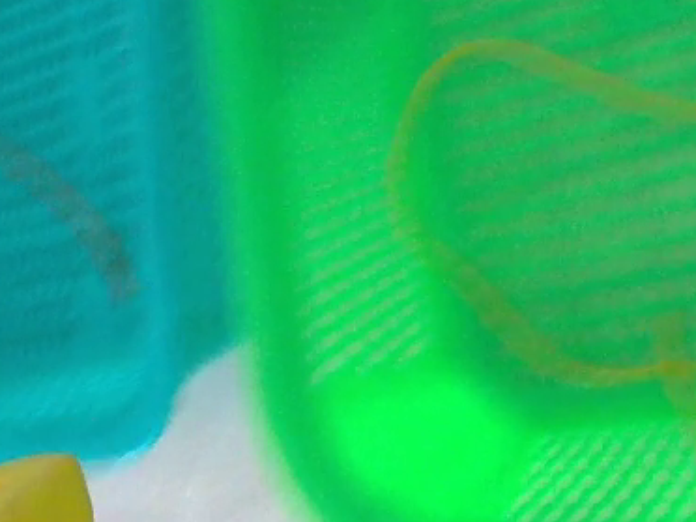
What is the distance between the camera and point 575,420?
0.893 ft

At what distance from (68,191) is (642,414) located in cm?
30.2

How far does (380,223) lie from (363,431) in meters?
0.082

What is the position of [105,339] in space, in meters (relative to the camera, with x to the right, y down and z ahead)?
(-0.121, 0.039, 0.378)

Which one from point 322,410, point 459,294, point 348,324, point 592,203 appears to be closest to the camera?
point 322,410

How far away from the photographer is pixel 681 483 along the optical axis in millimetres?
213

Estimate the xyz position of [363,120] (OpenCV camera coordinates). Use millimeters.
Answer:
(7, -56, 290)

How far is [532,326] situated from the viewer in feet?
0.934

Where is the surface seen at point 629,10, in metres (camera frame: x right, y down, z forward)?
(0.109, -0.097, 0.273)

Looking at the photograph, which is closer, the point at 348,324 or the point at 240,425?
the point at 348,324

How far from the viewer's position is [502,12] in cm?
29.6

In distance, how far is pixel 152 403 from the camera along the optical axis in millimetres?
237

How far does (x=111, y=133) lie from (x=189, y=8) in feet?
0.448

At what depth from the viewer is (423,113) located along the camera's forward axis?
307 millimetres

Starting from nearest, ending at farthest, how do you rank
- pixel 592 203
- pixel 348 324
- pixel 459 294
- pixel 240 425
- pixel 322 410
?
pixel 322 410 < pixel 348 324 < pixel 592 203 < pixel 459 294 < pixel 240 425

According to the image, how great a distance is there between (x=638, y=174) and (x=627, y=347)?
0.064m

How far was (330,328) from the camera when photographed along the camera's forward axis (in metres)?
0.247

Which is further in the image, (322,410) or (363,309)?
(363,309)

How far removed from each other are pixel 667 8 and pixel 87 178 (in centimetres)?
29.1

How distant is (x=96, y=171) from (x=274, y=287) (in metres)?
0.198

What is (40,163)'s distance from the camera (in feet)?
1.337

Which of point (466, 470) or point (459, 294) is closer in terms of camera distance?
point (466, 470)

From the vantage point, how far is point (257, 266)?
0.763 feet
